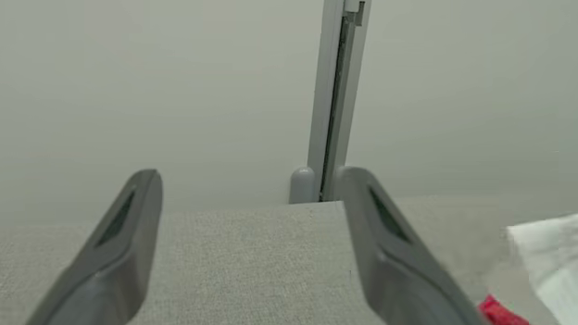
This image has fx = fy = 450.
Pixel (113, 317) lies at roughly 0.07 meters from the camera.
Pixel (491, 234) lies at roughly 0.38 meters from the camera.
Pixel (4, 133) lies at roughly 0.61 meters from the camera.
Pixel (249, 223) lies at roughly 0.38 meters from the camera.
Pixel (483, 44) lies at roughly 0.72 meters from the camera.
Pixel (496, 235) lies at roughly 0.38 meters from the camera.
